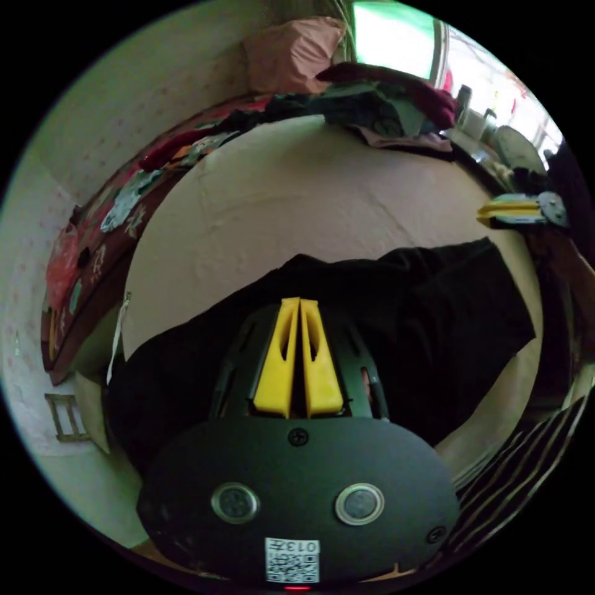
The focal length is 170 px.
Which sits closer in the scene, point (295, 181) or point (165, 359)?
point (165, 359)

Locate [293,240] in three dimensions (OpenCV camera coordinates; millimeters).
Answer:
(-12, -97, 260)

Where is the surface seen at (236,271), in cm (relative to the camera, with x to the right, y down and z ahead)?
(-9.8, -4.7, 25.2)

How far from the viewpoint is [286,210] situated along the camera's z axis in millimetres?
279

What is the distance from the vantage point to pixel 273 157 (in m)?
0.338

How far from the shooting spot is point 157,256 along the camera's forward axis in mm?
284

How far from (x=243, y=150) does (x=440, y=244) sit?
54.6 centimetres

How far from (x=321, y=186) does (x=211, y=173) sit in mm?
305

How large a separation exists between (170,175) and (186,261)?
625 mm

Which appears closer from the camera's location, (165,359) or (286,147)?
(165,359)

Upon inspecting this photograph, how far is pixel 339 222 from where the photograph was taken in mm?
263

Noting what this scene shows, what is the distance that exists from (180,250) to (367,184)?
389 millimetres

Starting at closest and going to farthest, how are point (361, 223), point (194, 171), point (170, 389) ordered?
point (170, 389)
point (361, 223)
point (194, 171)

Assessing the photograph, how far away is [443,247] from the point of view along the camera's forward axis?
22.9cm

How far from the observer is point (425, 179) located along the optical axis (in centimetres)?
28.9

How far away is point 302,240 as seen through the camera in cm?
25.8

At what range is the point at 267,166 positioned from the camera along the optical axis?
32.8cm

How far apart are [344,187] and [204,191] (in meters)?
0.317

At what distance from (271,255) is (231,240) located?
8.3 cm

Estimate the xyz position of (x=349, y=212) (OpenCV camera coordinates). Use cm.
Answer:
(8.3, -15.4, 26.8)

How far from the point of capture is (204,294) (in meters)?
0.246

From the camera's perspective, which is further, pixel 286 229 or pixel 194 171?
pixel 194 171

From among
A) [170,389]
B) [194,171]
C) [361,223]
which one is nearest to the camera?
[170,389]
